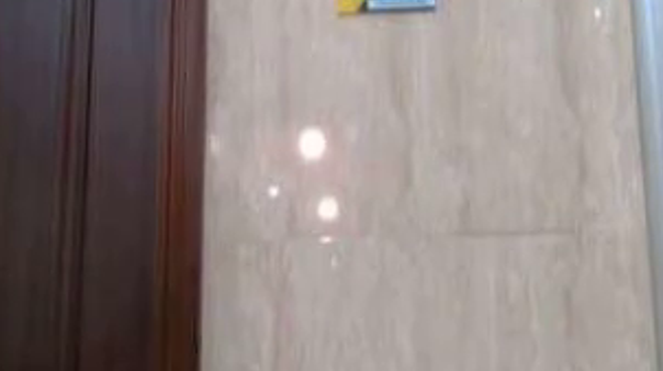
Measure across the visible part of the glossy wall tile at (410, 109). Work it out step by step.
Physical span ≈ 48.4 cm
Edge pixels: (209, 109), (635, 109)
Span in the image = 635 − 209 = 426 px
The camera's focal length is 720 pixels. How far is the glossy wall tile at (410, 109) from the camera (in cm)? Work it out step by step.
Distance = focal length × physical span / span in the image = 720 × 48.4 / 426 = 81.8 cm
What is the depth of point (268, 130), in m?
0.823
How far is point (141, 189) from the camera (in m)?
0.925
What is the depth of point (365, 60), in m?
0.828
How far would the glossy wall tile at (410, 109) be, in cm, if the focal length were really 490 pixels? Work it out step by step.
Distance = focal length × physical span / span in the image = 490 × 48.4 / 426 = 55.7 cm
